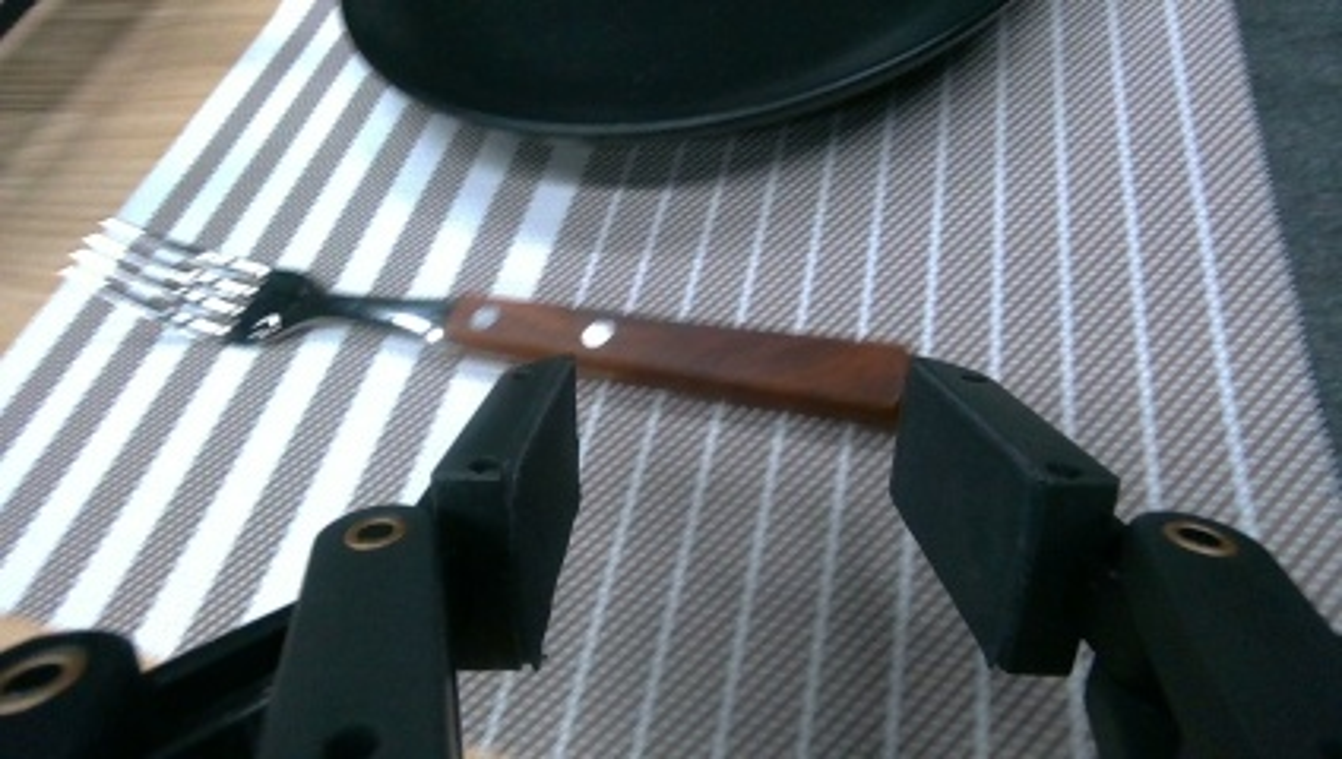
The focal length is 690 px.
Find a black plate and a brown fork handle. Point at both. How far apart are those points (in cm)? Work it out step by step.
Black plate: at (545, 67), depth: about 18.9 cm
Brown fork handle: at (811, 374), depth: about 12.8 cm
Offset in the image plane: about 10.4 cm
Depth offset = 18.9 - 12.8 = 6.1 cm
Straight-line distance = sqrt(offset in the image plane^2 + depth offset^2) = sqrt(10.4^2 + 6.1^2) = 12.1 cm
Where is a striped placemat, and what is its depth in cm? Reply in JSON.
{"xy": [1008, 216], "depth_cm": 14.8}
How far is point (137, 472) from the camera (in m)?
0.16
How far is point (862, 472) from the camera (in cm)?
12.6
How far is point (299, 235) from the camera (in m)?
0.19
